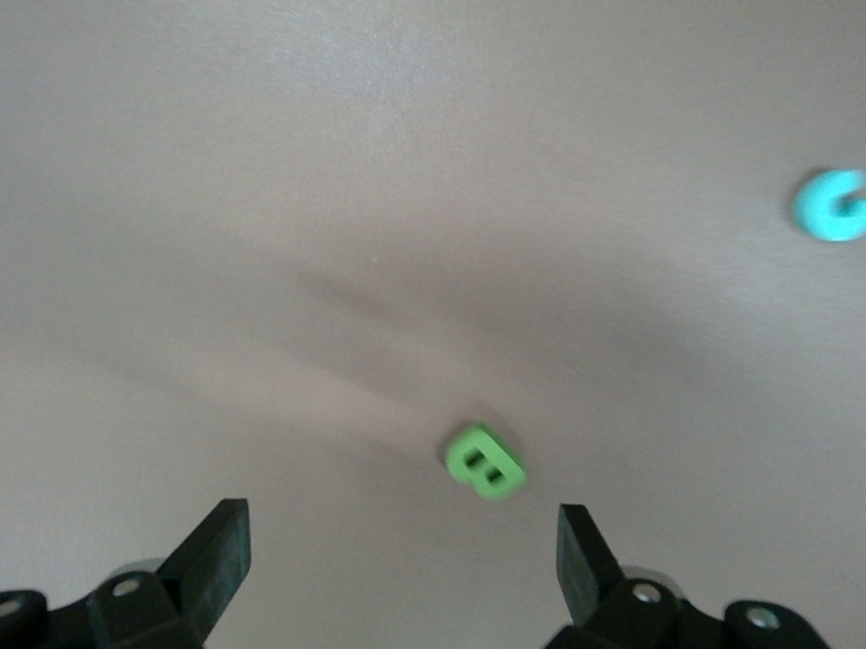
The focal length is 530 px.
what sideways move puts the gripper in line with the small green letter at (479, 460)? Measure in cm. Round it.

Roughly 3 cm right.

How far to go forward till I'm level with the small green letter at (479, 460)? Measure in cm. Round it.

6 cm from the fingertips.

